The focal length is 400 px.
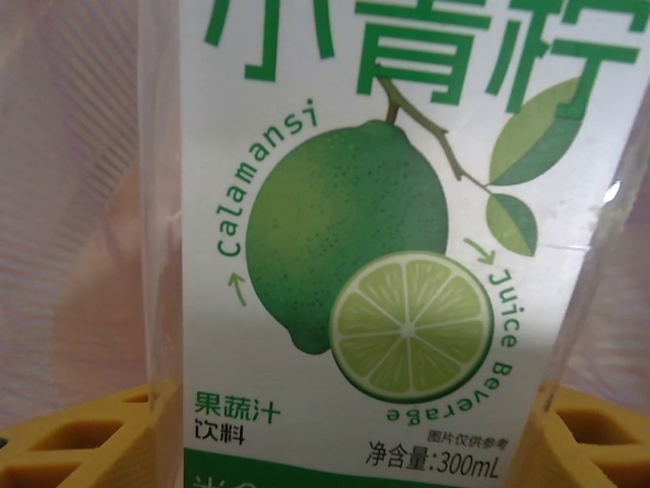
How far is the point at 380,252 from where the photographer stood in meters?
0.062

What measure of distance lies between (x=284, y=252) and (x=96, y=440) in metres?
0.050

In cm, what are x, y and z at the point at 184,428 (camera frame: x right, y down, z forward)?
(-2.3, 3.1, 6.7)

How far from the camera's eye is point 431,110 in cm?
5.7

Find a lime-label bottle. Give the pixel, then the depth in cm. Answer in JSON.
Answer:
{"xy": [386, 254], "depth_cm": 6.1}

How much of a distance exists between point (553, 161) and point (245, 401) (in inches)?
2.39

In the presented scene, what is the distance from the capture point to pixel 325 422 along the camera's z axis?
0.067 meters

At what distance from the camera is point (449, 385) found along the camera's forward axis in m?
0.064

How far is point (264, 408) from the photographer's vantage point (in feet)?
0.221

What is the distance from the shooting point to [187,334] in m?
0.065

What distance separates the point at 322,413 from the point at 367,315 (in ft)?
0.062

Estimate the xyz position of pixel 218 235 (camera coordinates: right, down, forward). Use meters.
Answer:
(-0.016, -0.001, 0.061)

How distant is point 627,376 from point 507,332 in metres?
0.349

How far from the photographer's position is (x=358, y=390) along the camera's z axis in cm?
6.6

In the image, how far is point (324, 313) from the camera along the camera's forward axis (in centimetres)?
6.4
